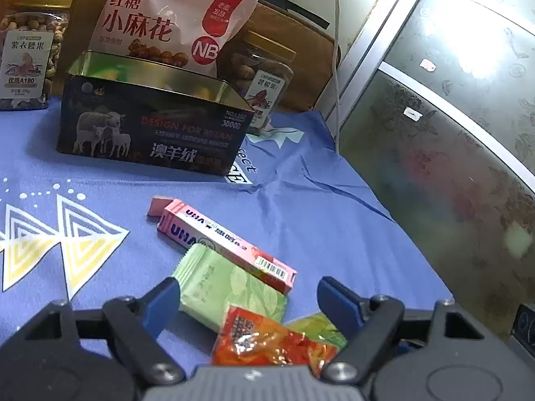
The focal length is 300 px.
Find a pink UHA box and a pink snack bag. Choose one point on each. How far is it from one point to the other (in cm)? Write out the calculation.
Pink UHA box: pixel (229, 246), depth ≈ 23.1 cm
Pink snack bag: pixel (173, 21), depth ≈ 33.6 cm
Gap in the image plane ≈ 30.0 cm
Depth gap = 33.6 − 23.1 = 10.5 cm
Total distance = √(gap in the image plane² + depth gap²) = √(30.0² + 10.5²) = 31.8 cm
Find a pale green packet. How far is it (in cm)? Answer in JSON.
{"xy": [229, 290], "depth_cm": 19.8}
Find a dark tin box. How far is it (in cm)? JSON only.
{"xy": [152, 134], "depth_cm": 28.6}
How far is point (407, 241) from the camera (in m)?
0.466
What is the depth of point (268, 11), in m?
0.448
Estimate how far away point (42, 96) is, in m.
0.294
